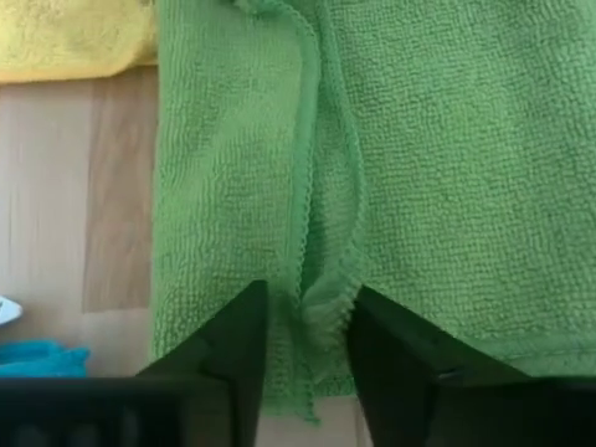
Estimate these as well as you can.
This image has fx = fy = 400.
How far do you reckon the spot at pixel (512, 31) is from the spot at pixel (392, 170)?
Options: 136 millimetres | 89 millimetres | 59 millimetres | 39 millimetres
59 millimetres
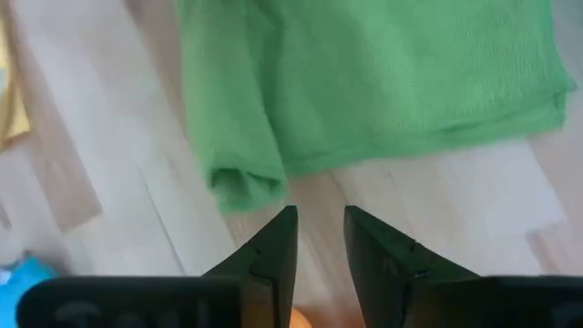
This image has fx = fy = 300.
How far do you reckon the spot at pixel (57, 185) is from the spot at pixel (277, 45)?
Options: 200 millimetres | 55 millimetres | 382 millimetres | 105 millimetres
200 millimetres
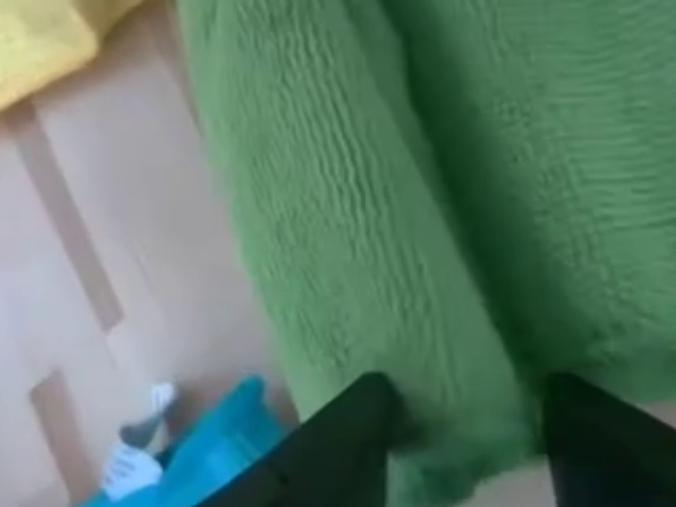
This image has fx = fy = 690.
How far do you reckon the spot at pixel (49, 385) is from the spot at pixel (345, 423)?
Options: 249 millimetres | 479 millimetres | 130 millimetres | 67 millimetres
130 millimetres
